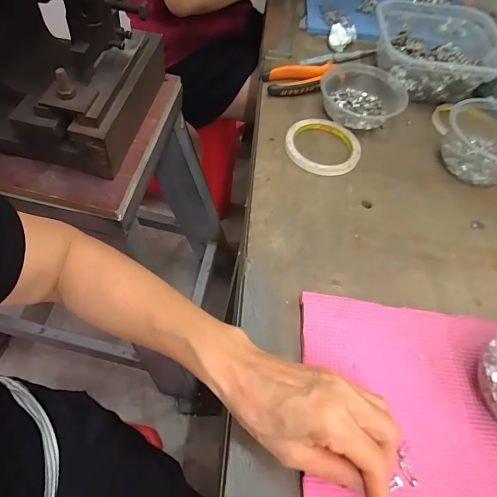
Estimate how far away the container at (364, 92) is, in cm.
54.1
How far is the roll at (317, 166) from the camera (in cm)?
50.2
